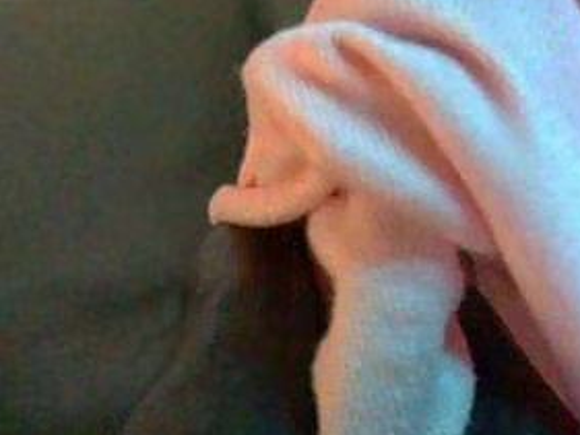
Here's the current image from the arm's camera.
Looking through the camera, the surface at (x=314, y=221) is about 0.074 metres away.
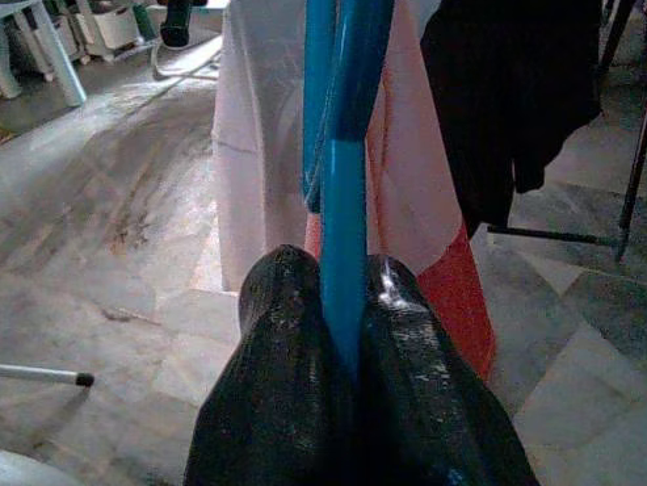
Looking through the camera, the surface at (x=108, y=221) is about 1.477 metres away.
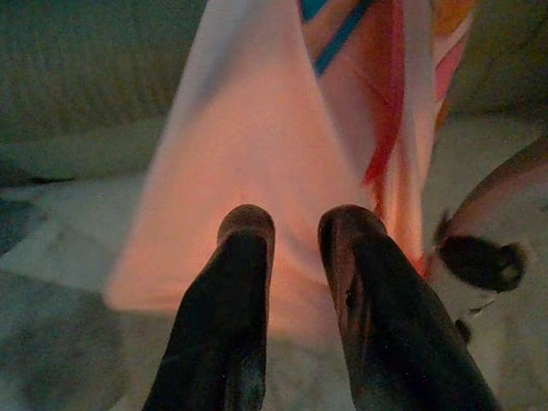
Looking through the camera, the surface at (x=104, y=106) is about 0.581 metres away.
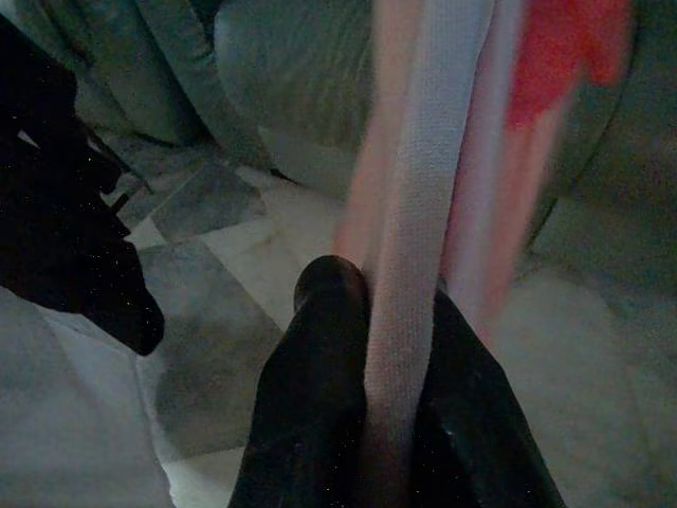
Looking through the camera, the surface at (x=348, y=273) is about 0.083 metres away.
